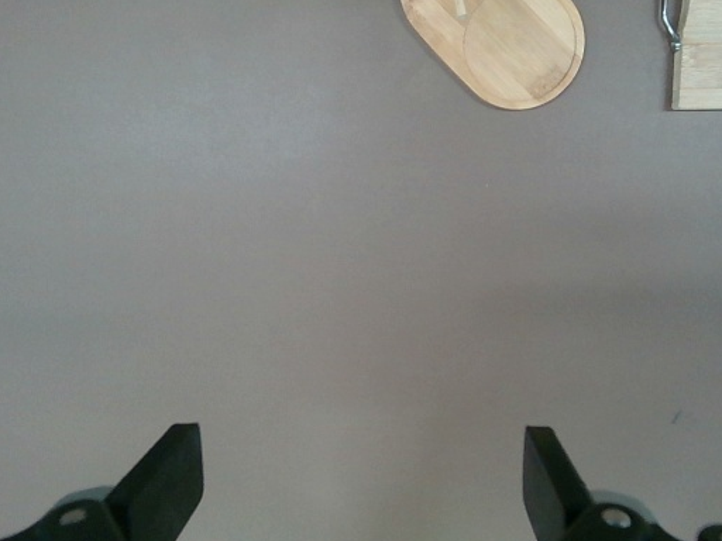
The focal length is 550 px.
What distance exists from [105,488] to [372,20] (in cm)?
65.7

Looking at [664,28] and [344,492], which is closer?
[664,28]

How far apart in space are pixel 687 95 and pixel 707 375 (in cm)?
32.5

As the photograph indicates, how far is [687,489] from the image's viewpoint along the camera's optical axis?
649 mm

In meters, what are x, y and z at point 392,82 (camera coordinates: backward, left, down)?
(-0.592, -0.035, -0.207)

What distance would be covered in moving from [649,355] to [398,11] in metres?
0.49

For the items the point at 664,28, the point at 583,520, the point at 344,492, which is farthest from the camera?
the point at 344,492

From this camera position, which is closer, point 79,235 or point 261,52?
point 261,52

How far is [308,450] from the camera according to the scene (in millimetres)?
685

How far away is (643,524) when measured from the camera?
0.334 feet

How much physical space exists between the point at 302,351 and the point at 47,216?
0.34m

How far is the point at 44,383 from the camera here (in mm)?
701

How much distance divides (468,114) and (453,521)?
0.50m

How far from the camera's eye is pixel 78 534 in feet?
0.34

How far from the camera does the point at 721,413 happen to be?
0.63 m

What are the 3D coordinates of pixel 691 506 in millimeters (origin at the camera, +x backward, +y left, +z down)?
(-653, -407, 291)

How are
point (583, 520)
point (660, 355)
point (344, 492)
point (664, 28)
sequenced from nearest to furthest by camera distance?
point (583, 520) → point (664, 28) → point (660, 355) → point (344, 492)

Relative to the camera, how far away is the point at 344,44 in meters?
0.59

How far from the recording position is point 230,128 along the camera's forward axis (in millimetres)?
620

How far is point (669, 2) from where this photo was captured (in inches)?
21.43

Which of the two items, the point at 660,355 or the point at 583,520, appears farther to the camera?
the point at 660,355

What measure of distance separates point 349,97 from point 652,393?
1.622 feet

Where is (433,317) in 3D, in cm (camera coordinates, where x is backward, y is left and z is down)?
(-63.8, -8.6, 5.5)
